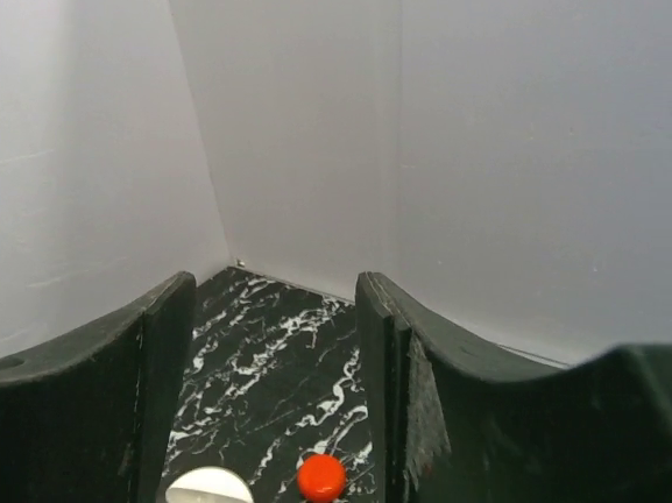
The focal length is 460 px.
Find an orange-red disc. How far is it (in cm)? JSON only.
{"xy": [320, 476], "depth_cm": 45.9}
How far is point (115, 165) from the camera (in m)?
0.755
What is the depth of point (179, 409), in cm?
60.0
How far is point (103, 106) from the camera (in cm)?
72.3
